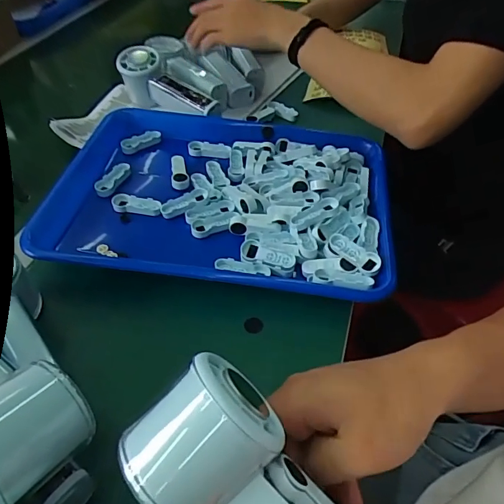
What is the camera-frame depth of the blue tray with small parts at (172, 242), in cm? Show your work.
Edges: (30, 218), (394, 265)
Physical span across the line of sight: about 37.5 cm
Span in pixels = sqrt((394 - 30)^2 + (265 - 218)^2) = 367 px
Focal length: about 440 px
Distance from the camera = focal length * physical span / span in pixels = 440 * 37.5 / 367 = 45.0 cm
